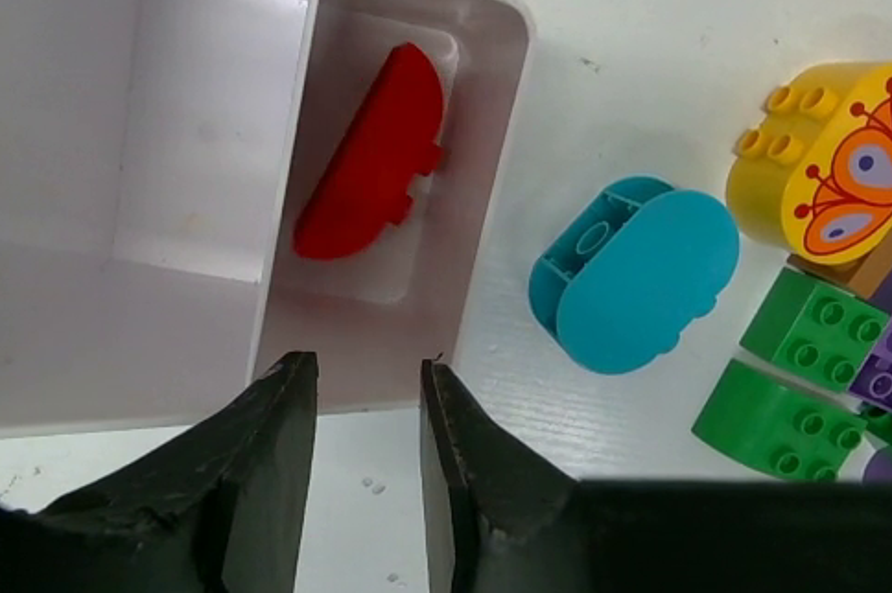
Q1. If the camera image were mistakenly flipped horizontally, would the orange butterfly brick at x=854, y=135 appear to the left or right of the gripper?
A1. left

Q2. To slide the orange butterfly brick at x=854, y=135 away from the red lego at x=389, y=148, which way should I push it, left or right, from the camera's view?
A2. right

